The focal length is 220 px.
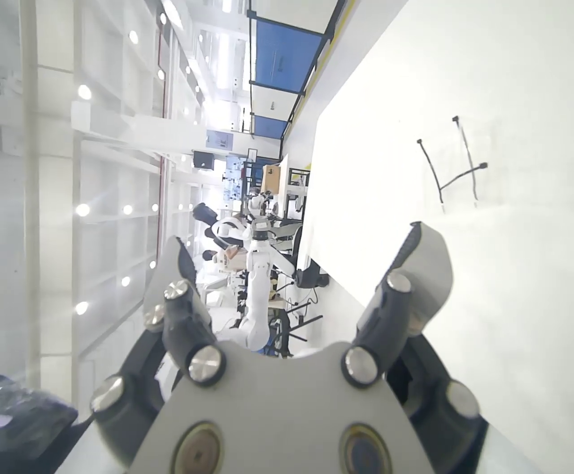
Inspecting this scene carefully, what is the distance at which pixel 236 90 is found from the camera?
5326mm

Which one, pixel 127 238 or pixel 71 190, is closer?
pixel 71 190

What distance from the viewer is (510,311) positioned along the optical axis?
188mm

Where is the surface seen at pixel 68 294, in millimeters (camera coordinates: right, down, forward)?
(-3816, 1184, 3398)

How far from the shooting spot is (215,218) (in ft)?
6.961

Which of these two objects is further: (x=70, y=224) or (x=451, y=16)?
(x=70, y=224)

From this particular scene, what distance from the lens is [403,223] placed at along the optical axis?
335 mm

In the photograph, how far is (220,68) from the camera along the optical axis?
498.6 cm

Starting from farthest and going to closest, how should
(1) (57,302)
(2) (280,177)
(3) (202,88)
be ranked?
1. (3) (202,88)
2. (1) (57,302)
3. (2) (280,177)

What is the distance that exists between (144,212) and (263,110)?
3631mm

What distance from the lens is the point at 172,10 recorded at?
159.42 inches

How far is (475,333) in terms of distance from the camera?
21.4 cm

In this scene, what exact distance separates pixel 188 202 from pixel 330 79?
4.867 m

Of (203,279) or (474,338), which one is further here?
(203,279)

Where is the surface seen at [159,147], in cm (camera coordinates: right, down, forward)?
(-294.8, -176.2, 449.9)

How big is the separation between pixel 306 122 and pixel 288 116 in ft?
4.140

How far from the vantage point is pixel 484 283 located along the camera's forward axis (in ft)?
0.697

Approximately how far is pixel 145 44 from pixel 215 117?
1886 mm

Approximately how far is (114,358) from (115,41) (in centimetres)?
636.6

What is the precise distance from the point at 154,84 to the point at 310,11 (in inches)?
177.09

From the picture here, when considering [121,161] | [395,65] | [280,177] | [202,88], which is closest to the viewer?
[395,65]

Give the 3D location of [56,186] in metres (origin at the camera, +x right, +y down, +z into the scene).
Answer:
(-3.800, -0.630, 3.212)

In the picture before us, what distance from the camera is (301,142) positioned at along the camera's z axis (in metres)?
3.573
